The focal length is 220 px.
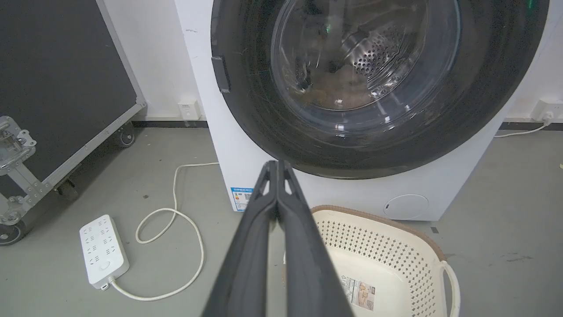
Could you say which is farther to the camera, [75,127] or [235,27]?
[75,127]

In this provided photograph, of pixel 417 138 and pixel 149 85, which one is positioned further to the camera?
pixel 149 85

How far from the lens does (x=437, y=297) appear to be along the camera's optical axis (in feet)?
1.251

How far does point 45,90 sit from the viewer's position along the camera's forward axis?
2.131ft

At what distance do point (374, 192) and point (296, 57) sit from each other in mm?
390

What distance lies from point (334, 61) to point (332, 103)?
0.279 ft

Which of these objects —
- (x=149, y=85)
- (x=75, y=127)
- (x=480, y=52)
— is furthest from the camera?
(x=149, y=85)

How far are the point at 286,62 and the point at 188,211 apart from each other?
0.600 metres

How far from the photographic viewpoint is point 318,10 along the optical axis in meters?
0.353

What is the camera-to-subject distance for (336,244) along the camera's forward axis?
1.904ft

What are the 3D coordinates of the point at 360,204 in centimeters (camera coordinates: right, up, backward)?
(22.2, -14.3, -59.5)

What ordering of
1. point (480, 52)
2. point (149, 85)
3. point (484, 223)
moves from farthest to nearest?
point (149, 85), point (484, 223), point (480, 52)

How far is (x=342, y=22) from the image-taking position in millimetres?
363

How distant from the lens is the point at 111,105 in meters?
0.917

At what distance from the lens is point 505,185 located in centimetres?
72.0

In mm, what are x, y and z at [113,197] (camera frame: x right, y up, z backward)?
(-649, -174, -817)

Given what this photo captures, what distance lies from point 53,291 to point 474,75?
1.091m

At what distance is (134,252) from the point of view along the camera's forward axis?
632 mm

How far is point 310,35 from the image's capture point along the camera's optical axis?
38.2 centimetres

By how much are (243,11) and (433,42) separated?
1.043 feet

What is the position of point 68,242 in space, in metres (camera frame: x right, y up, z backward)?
(-0.698, -0.295, -0.671)

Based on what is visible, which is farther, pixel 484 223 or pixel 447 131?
pixel 484 223

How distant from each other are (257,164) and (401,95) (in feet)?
1.152
